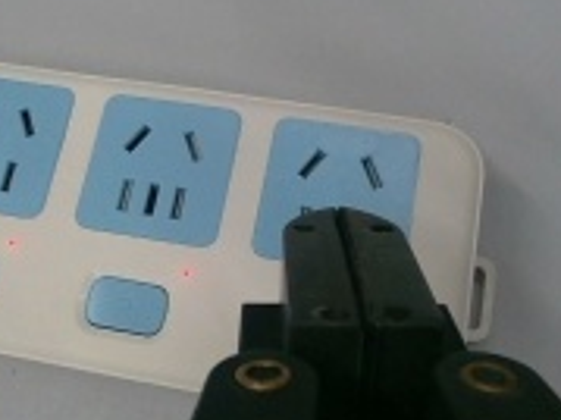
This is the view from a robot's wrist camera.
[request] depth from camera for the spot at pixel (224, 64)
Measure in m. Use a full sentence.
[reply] The image puts the spot at pixel (224, 64) at a depth of 0.198 m.
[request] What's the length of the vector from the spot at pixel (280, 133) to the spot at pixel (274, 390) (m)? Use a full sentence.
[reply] Measured point to point, the spot at pixel (280, 133) and the spot at pixel (274, 390) are 0.096 m apart.
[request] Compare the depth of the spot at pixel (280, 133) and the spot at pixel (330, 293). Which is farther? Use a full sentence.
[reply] Of the spot at pixel (280, 133) and the spot at pixel (330, 293), the camera is farther from the spot at pixel (280, 133).
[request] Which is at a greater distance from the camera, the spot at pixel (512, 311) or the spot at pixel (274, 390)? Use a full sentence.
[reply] Of the spot at pixel (512, 311) and the spot at pixel (274, 390), the camera is farther from the spot at pixel (512, 311).
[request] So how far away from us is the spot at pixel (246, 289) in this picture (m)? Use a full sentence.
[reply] In camera coordinates, the spot at pixel (246, 289) has a depth of 0.149 m.
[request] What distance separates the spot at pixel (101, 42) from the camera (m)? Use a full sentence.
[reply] Seen from the camera, the spot at pixel (101, 42) lies at a depth of 0.202 m.
